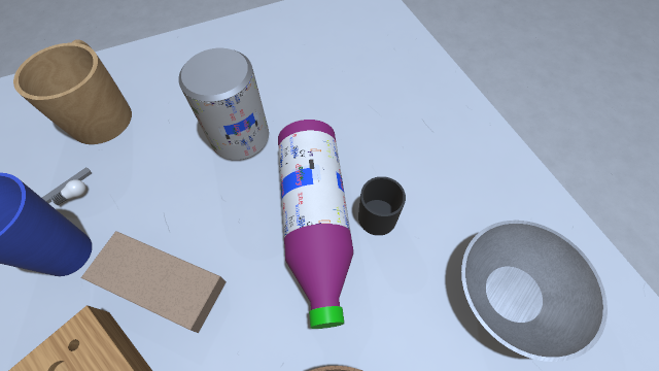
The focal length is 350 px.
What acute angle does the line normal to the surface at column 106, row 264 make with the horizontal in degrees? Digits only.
90
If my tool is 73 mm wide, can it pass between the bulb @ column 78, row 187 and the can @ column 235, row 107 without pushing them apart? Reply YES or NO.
YES.
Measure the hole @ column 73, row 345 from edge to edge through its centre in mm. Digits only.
9
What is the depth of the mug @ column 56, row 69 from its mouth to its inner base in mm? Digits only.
83
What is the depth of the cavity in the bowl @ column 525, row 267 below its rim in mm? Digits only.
37
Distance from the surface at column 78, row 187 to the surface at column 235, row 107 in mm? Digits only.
208
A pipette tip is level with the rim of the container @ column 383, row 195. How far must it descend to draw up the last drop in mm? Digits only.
47
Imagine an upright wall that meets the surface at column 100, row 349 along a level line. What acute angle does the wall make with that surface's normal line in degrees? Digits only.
0
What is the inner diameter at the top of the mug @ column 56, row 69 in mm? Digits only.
78
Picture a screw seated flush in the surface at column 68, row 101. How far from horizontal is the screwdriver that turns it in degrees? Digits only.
1
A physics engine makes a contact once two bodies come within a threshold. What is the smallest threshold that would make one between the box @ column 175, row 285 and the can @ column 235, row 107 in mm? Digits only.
128
